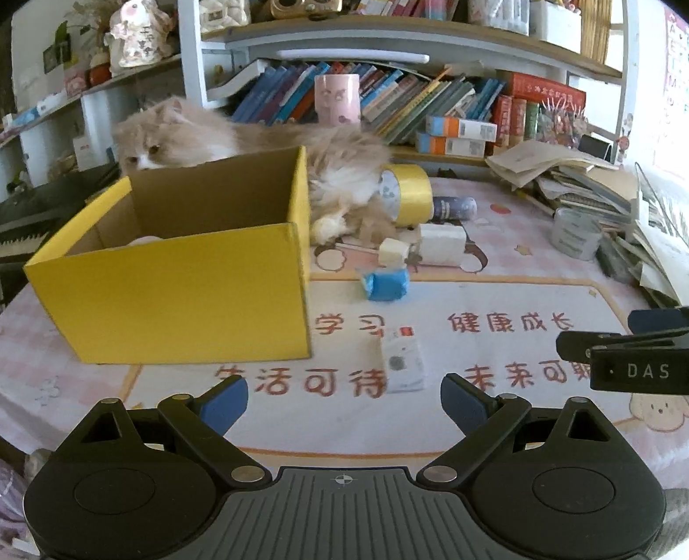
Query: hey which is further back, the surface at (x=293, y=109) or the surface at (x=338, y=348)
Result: The surface at (x=293, y=109).
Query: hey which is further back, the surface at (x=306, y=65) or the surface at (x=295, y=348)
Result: The surface at (x=306, y=65).
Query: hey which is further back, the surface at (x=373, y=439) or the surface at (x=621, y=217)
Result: The surface at (x=621, y=217).
